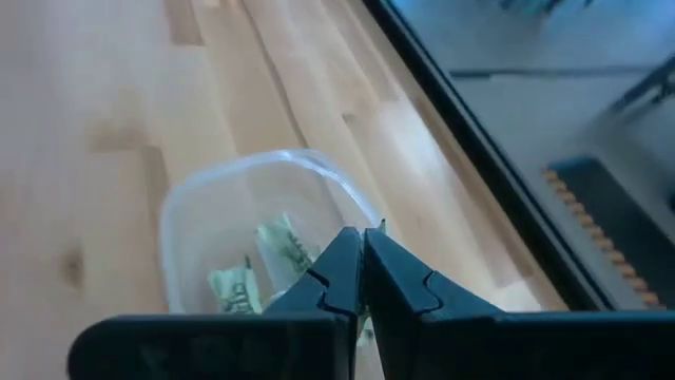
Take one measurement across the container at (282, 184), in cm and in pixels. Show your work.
True span: about 12.7 cm
Edges: (165, 286), (332, 164)
Apparent span = sqrt((332 - 165)^2 + (286 - 164)^2) = 207 px
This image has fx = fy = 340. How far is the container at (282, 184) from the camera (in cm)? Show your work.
Distance = focal length * true span / apparent span = 340 * 12.7 / 207 = 20.9 cm
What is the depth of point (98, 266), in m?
0.165
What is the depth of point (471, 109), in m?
0.303
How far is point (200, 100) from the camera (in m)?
0.241
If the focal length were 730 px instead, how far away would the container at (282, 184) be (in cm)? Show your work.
Distance = focal length * true span / apparent span = 730 * 12.7 / 207 = 44.8 cm
